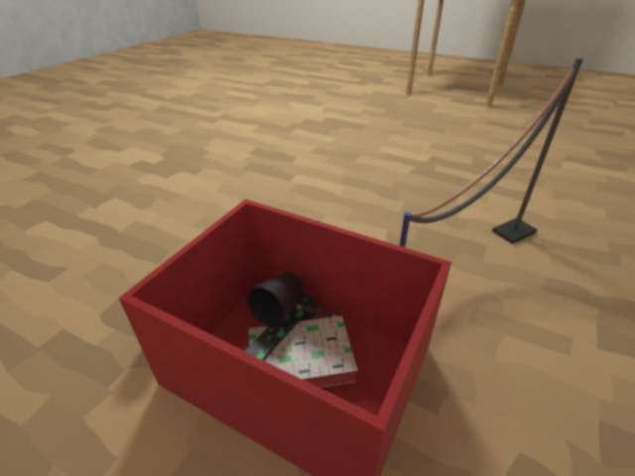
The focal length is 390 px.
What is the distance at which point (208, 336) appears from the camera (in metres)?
0.50

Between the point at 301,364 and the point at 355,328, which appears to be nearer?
the point at 301,364

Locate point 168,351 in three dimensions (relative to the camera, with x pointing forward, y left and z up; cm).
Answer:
(57.5, 22.1, -16.8)

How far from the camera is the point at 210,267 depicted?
2.320ft

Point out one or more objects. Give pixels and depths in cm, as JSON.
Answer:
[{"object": "cup", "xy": [269, 304], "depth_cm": 75.8}, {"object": "book", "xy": [315, 352], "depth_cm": 68.8}]

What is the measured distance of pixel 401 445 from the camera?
60.3cm

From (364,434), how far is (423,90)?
1904mm

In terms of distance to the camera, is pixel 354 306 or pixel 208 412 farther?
pixel 354 306

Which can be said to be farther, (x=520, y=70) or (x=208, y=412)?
(x=520, y=70)

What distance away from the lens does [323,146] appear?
57.84 inches

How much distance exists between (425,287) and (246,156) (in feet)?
3.12

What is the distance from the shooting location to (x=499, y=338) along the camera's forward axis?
2.501 ft

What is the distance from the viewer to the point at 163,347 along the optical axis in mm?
576

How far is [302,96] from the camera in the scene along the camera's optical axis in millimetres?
1928

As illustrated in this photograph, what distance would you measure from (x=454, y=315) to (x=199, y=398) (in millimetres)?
518

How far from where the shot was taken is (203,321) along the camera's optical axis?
73.7 cm

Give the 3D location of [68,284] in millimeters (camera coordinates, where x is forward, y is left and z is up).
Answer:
(890, 568, -106)

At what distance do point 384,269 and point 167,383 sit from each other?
41.7cm
